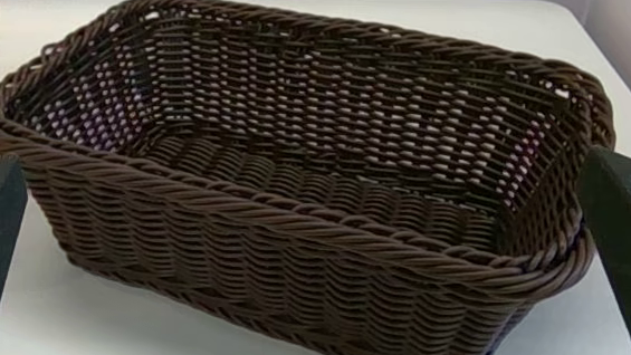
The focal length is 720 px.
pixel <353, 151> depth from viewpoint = 42 cm
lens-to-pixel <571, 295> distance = 36 cm
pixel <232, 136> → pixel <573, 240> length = 24 cm
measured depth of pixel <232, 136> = 44 cm
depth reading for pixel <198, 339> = 33 cm
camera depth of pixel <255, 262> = 29 cm
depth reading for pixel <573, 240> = 26 cm
